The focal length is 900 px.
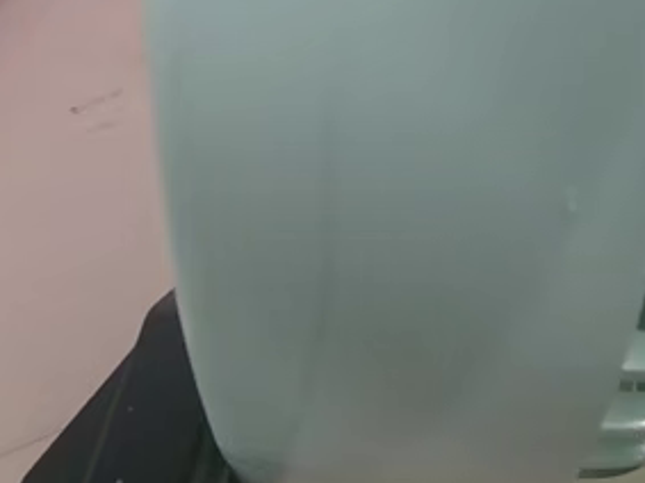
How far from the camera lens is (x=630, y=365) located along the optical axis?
0.200 feet

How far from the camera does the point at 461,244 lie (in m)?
0.05

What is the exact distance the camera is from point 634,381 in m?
0.06

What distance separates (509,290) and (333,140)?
1.4cm

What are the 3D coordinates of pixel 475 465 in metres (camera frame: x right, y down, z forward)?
(0.011, 0.016, 0.065)

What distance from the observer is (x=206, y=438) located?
2.57 inches

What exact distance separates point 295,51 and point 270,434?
27 millimetres

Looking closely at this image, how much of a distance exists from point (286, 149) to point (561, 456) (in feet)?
0.10

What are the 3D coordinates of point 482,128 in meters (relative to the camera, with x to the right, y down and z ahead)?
(0.010, -0.007, 0.053)

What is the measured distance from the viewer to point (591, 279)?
2.15 inches

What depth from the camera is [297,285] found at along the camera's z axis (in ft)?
0.18

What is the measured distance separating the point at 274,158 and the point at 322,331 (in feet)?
0.04

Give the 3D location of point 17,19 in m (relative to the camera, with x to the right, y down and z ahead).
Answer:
(-0.159, -0.117, 0.482)

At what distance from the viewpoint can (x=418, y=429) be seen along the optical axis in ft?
0.20

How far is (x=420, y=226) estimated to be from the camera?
54mm

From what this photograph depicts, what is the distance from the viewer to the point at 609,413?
6.6 centimetres
